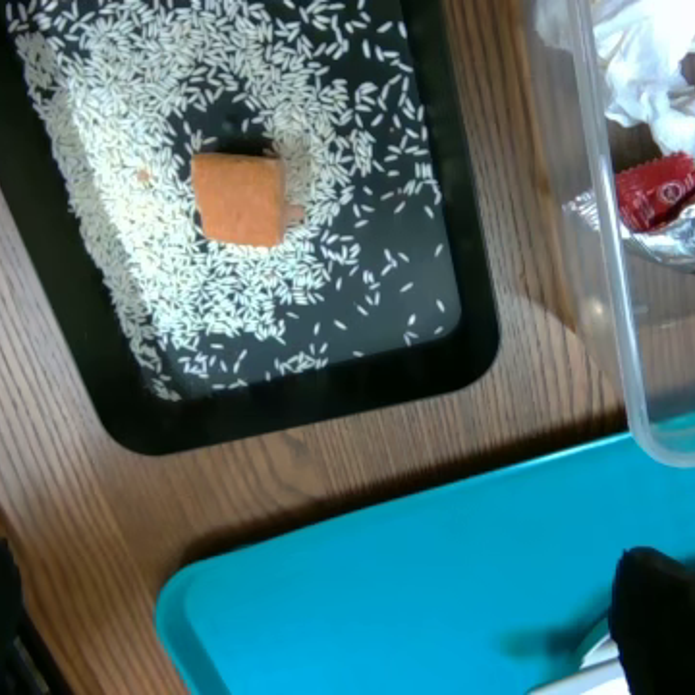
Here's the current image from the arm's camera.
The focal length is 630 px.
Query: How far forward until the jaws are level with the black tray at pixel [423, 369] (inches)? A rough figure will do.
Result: approximately 8 inches
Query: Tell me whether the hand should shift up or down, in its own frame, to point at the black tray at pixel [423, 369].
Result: down
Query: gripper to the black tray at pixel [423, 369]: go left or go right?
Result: right
